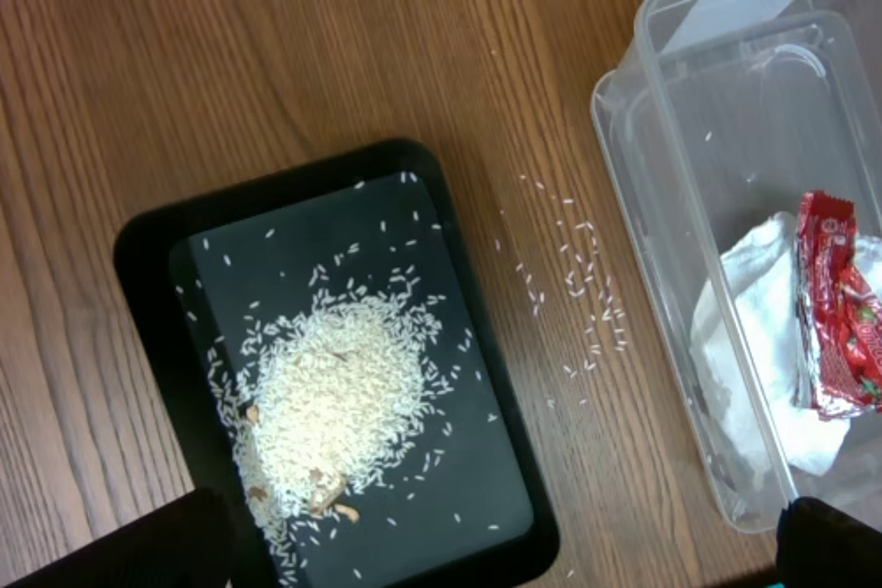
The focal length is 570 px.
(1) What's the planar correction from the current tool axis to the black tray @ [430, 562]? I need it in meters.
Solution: left 0.051, then down 0.231
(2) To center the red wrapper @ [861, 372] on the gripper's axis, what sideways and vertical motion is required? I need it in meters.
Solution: right 0.206, then down 0.102
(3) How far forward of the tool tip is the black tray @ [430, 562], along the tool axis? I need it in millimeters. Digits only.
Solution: 191
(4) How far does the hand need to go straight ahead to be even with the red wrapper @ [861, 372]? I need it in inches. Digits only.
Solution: 8.4
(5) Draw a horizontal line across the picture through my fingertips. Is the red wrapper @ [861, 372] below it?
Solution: no
